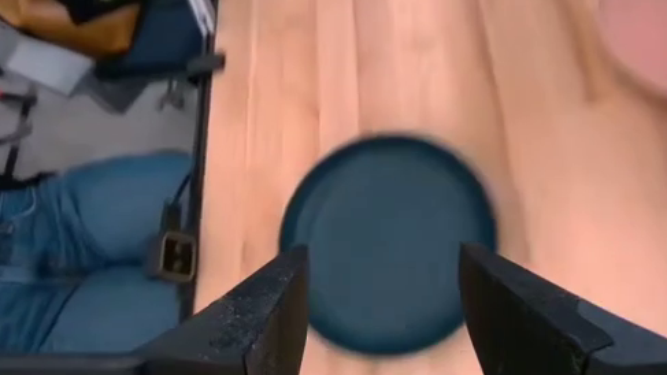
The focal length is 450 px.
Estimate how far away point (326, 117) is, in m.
0.484
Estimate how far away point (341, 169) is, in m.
0.436
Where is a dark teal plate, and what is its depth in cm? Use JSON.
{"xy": [388, 207], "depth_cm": 41.3}
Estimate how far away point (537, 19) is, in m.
0.428
